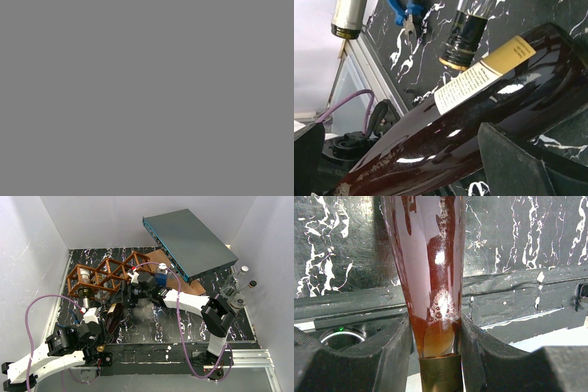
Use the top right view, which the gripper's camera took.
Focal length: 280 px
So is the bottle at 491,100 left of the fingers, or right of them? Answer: right
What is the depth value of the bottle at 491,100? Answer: 19.8 centimetres
